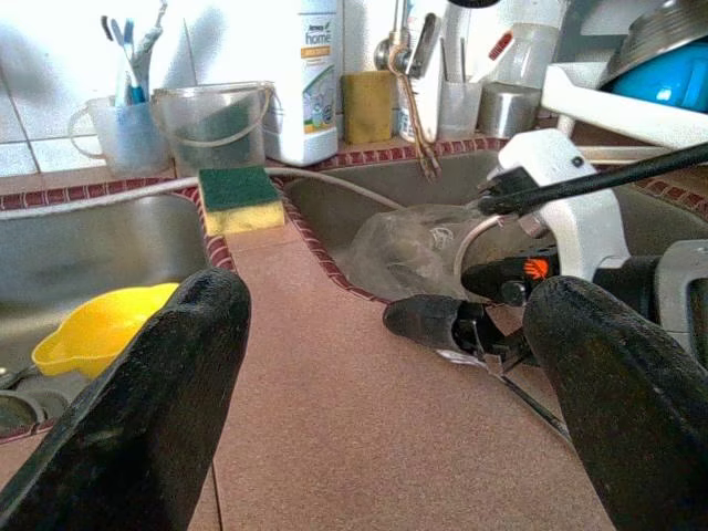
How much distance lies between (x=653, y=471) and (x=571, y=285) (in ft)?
0.13

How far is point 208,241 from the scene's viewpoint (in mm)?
383

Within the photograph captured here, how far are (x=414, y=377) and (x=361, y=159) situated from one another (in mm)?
389

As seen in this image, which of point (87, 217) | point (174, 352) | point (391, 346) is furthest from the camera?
point (87, 217)

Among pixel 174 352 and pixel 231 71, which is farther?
pixel 231 71

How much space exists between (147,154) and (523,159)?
432 millimetres

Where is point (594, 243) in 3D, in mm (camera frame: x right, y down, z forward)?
(105, -8, 198)

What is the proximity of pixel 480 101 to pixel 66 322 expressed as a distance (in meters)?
0.60

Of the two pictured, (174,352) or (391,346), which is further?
(391,346)

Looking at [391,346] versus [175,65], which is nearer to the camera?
[391,346]

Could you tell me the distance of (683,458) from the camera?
0.06 m

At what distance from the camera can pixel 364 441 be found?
0.675 ft

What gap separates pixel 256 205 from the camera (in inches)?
15.28

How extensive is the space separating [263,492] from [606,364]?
158 millimetres

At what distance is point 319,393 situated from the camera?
0.23m

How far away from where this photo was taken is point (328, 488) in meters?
0.19

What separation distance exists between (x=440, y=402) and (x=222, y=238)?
0.24 metres

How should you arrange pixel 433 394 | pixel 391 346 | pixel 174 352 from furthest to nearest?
pixel 391 346
pixel 433 394
pixel 174 352

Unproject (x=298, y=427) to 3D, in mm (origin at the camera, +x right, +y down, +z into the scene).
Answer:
(-29, 79, 212)

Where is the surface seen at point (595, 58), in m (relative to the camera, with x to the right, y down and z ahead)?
(0.358, -0.308, 0.673)

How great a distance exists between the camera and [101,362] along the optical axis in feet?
1.32

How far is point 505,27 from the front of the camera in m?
0.66

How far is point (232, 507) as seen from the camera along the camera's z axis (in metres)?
0.18
